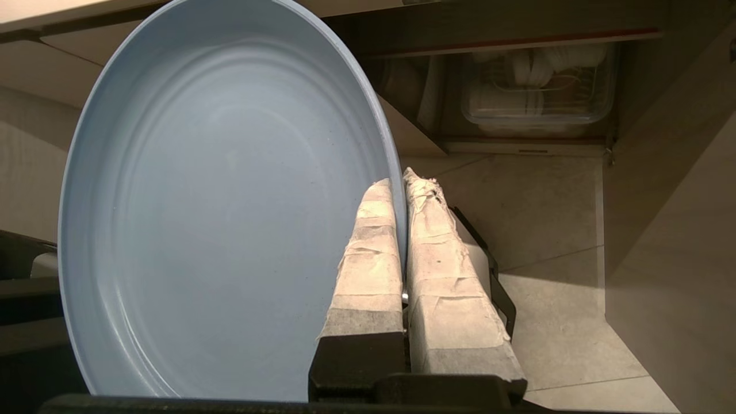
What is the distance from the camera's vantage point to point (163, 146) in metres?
0.202

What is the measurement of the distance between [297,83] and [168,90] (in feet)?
0.252

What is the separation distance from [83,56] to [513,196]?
99.6cm

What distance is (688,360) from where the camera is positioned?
1.403ft

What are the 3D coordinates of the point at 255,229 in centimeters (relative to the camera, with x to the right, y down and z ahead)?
(-5.6, 0.9, 18.6)

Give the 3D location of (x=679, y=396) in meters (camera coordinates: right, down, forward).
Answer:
(0.382, 0.228, 0.457)

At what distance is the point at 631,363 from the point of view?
940 mm

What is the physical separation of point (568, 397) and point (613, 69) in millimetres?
830

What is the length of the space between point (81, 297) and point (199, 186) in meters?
0.086

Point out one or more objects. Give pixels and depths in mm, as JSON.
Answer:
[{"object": "light-blue dish", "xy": [218, 201], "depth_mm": 194}]

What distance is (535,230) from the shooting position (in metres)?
1.039

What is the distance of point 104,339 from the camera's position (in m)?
0.197

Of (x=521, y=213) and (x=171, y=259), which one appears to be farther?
(x=521, y=213)

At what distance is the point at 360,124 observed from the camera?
0.155 m

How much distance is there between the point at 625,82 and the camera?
710mm

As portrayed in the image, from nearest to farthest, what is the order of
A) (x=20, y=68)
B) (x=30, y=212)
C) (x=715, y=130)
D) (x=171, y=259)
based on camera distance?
(x=171, y=259)
(x=715, y=130)
(x=20, y=68)
(x=30, y=212)

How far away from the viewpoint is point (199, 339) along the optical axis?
0.633 ft

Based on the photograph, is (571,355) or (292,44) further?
(571,355)
